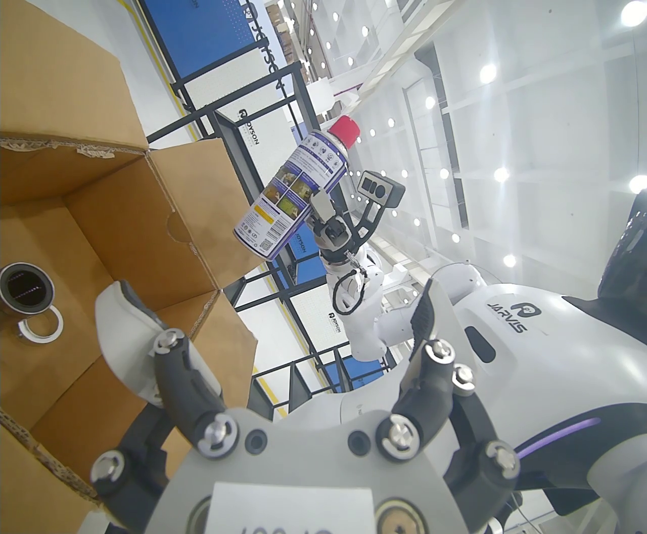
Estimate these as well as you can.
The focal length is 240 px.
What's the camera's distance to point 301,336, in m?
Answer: about 3.676 meters
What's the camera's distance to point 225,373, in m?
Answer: about 0.313 meters
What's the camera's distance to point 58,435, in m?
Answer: about 0.193 meters
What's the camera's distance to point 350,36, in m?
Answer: about 4.493 meters
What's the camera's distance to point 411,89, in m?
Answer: about 4.649 meters
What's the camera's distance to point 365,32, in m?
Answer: about 4.301 meters
